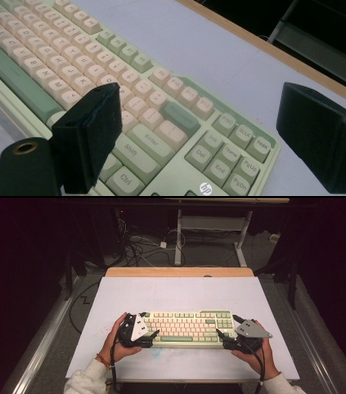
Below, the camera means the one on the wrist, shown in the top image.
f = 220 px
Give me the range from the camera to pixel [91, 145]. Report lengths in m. Depth: 0.070 meters.
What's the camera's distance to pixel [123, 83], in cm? Pixel [123, 83] sits about 22.7 centimeters away.
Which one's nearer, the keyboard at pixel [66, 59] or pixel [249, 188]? That's pixel [249, 188].
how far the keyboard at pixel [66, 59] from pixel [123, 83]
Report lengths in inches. Looks like 2.7 inches.
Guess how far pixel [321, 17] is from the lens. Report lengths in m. I'd estimate 1.342 meters.
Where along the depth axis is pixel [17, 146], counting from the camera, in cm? 6.6 centimeters, roughly.
